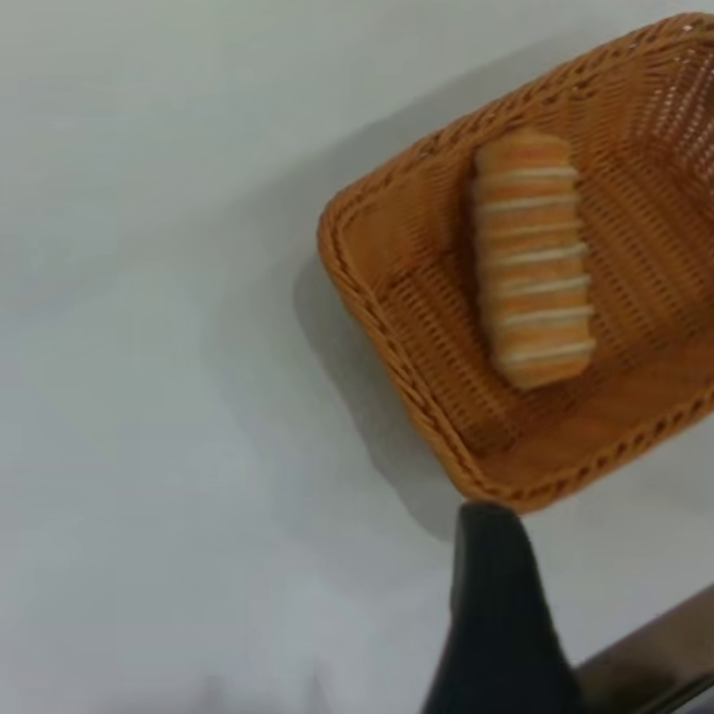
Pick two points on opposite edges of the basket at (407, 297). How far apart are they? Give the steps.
Physical span ≈ 20.4 cm
Edges: (511, 93), (701, 419)
Span in the image = √((701 − 511)² + (419 − 93)²) = 377 px
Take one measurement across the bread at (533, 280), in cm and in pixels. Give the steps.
Physical span ≈ 14.4 cm
Edges: (519, 131), (543, 386)
Span in the image = √((543 − 519)² + (386 − 131)²) = 256 px
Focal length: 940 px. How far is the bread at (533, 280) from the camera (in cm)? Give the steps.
Distance from the camera = focal length × physical span ÷ span in the image = 940 × 14.4 ÷ 256 = 52.9 cm
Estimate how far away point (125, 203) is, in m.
0.578
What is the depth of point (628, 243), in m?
0.584
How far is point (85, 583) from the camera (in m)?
0.490
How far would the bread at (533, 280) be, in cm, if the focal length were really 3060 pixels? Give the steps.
Distance from the camera = focal length × physical span ÷ span in the image = 3060 × 14.4 ÷ 256 = 172.1 cm
